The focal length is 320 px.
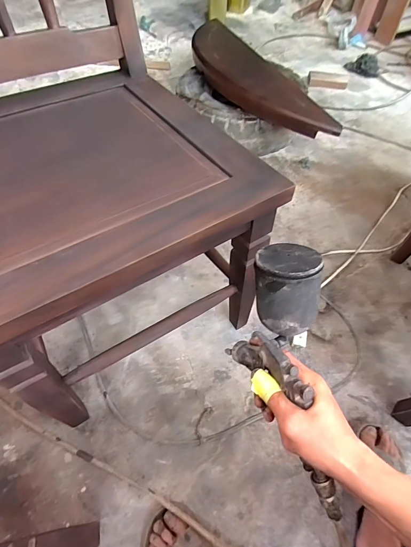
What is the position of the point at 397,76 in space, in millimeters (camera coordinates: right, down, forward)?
(1058, -1087, 1737)

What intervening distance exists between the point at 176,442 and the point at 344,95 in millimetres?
1797

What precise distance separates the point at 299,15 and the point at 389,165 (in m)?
1.571

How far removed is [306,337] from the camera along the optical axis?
797 millimetres

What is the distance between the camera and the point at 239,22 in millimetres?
2060

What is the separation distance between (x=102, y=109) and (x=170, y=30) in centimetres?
174.1

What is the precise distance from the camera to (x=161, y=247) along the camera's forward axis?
14.54 inches

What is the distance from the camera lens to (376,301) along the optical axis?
88.5 cm

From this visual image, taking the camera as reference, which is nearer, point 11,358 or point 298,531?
point 11,358

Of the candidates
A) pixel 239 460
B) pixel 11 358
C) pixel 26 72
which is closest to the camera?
pixel 11 358

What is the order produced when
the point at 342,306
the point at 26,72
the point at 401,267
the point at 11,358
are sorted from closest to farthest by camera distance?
the point at 11,358
the point at 26,72
the point at 342,306
the point at 401,267

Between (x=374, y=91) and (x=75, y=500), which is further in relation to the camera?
(x=374, y=91)

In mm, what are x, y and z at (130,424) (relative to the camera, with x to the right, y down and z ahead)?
(-160, 323, 674)

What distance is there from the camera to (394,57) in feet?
6.357

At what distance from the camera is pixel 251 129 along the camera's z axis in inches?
45.36

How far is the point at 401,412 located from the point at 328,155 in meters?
1.002

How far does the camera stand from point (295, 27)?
2.050 m

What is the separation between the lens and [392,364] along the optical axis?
31.03 inches

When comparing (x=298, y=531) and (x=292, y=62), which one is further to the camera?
(x=292, y=62)

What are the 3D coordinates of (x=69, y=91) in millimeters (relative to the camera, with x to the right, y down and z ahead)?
(-266, -356, 615)

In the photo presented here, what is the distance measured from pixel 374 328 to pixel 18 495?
89.0cm

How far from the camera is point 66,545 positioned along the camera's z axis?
42.5 centimetres

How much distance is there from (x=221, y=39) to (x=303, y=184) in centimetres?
82.5
